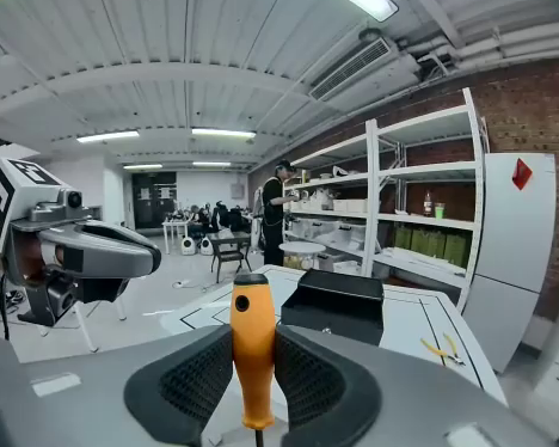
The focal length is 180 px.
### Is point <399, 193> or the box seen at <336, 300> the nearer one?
Pretty sure it's the box seen at <336, 300>.

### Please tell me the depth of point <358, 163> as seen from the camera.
Roughly 2.68 metres from the viewpoint.

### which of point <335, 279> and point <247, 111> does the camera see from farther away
Point <247, 111> is further.

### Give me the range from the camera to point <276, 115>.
The camera is 3.34 metres from point <276, 115>.

